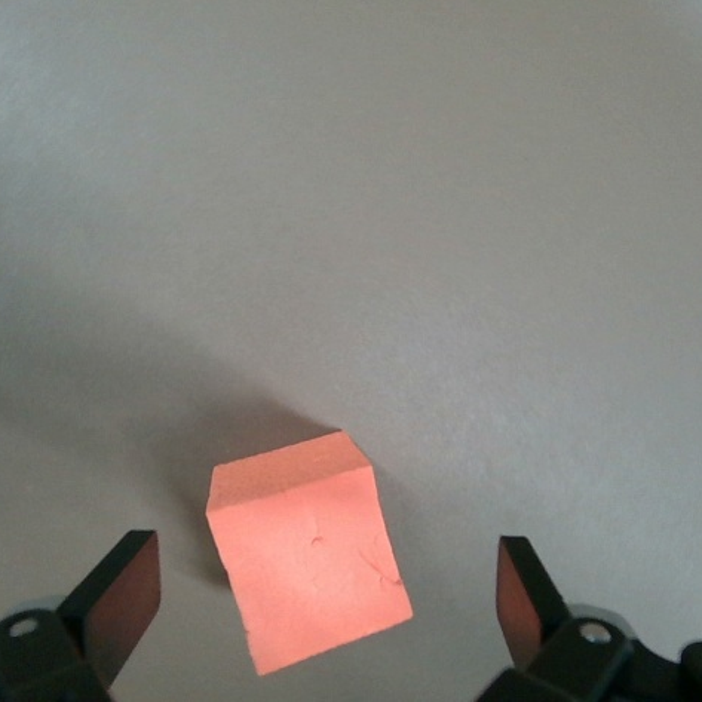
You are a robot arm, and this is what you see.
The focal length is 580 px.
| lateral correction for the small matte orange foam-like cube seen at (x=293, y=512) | left |
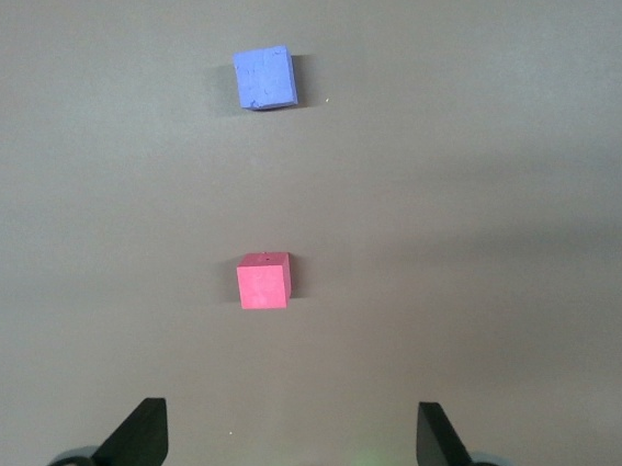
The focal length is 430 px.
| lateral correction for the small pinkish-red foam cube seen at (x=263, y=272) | left |
